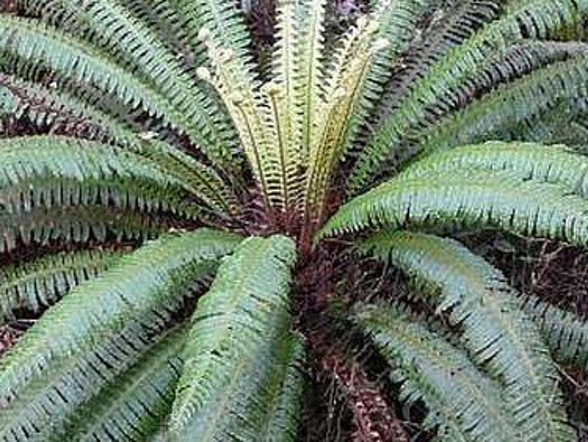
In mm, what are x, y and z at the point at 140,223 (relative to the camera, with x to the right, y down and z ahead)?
(-480, 7, 3378)

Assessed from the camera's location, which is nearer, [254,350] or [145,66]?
[254,350]

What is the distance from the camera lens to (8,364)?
2.65 metres

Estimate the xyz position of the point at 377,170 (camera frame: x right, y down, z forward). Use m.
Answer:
(0.27, -0.16, 3.49)

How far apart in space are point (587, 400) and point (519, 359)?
2.15 feet

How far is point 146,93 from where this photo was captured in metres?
3.44

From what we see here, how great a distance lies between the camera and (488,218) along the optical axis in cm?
289

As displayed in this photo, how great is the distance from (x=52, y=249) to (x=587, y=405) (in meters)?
1.73

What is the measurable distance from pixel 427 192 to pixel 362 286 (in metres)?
0.51

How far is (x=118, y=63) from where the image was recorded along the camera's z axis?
11.8ft

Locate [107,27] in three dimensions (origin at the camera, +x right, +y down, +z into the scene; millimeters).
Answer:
(-606, -629, 3514)

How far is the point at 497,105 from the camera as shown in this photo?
3379 millimetres

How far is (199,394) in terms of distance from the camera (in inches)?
99.2

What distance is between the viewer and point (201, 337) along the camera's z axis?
2622 millimetres

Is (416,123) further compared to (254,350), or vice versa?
(416,123)

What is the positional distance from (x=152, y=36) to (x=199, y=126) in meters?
0.33

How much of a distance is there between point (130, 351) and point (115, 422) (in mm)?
198

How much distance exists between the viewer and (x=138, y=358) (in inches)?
121

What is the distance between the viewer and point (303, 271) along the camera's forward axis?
330 centimetres

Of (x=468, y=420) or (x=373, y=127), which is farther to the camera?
(x=373, y=127)

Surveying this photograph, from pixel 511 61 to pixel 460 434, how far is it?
126 centimetres
